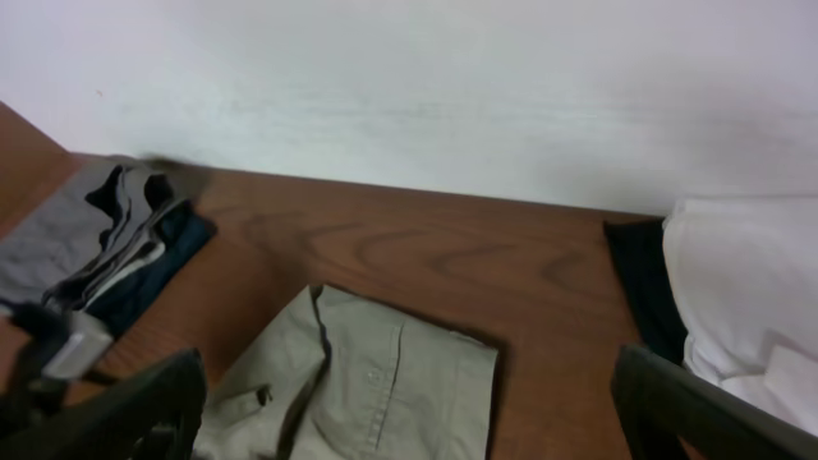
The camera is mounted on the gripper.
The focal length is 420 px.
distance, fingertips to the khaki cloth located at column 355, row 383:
39 centimeters
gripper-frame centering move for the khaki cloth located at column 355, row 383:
6 centimeters left, then 28 centimeters down
